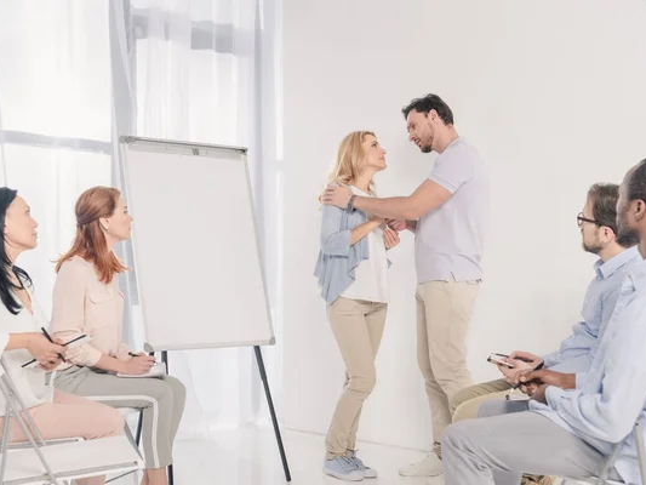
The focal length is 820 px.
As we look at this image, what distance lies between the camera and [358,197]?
3.59m

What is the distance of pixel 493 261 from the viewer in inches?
158

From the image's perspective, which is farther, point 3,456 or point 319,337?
point 319,337

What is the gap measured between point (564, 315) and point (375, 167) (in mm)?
1101

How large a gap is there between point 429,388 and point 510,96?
4.75 feet

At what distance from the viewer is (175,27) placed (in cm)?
460

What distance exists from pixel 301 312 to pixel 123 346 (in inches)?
67.7

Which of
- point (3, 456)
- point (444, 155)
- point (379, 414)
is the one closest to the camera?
point (3, 456)

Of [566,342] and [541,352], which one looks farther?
[541,352]

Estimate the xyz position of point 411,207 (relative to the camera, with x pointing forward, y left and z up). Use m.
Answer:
(3.44, -0.37, 0.15)

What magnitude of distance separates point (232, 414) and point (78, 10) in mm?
2392

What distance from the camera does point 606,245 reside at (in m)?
2.72

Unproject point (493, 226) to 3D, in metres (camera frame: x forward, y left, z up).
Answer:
(4.00, -0.84, 0.08)

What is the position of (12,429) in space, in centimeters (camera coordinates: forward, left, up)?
(233, 89, -54)

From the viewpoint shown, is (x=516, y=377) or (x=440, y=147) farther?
(x=440, y=147)

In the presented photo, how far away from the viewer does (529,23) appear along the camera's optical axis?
3893 mm

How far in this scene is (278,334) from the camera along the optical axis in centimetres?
492

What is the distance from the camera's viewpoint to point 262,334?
3.56 m

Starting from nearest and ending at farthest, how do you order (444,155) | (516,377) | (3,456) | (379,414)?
(3,456)
(516,377)
(444,155)
(379,414)

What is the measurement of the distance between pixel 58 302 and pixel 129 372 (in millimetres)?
360

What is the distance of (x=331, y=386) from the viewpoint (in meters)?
4.61

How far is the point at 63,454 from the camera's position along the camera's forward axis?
2243mm

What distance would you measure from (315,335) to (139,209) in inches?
63.0
